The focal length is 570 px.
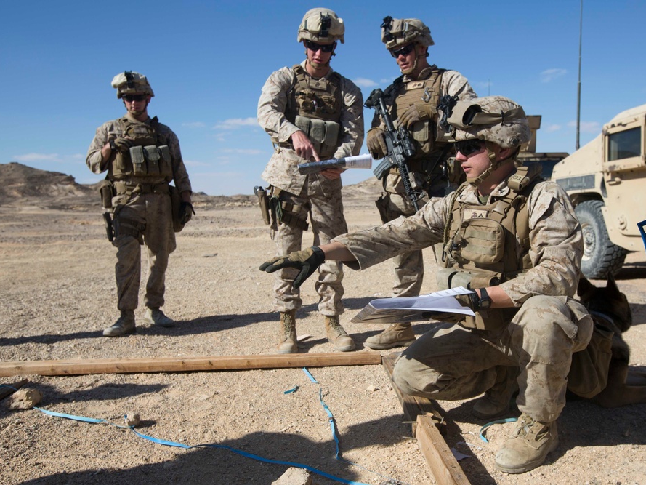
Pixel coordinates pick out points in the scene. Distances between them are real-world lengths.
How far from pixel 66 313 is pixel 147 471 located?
3841mm

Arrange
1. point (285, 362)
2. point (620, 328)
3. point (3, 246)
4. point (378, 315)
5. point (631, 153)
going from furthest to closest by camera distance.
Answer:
point (3, 246) → point (631, 153) → point (285, 362) → point (620, 328) → point (378, 315)

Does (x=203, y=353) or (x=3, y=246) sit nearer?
(x=203, y=353)

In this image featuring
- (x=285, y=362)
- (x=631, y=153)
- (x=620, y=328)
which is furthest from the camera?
(x=631, y=153)

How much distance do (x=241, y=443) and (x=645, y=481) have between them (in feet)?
6.29

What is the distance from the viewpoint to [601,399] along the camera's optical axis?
3.27 m

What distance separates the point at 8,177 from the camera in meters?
40.5

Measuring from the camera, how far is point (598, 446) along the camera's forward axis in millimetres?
2822

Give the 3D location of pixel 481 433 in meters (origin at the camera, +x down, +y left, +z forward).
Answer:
(1.01, -0.84, 3.00)

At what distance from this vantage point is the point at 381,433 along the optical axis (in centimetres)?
304

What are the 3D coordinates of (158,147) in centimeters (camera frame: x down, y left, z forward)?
(-88, 153, 526)

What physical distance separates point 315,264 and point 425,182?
2044 millimetres

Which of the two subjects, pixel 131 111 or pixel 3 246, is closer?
pixel 131 111

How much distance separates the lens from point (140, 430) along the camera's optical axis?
3138 mm

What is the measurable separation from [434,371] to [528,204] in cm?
98

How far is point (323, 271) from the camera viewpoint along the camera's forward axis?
15.5 feet

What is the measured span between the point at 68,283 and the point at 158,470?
228 inches

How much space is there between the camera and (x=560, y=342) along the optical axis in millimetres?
2536

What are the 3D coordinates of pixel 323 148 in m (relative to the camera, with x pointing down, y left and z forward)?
(-0.77, 0.00, 4.63)

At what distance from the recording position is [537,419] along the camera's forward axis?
262 cm

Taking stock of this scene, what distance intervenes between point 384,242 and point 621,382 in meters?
1.56

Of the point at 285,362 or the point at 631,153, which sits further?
the point at 631,153

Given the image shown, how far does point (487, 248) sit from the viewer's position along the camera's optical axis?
9.24ft
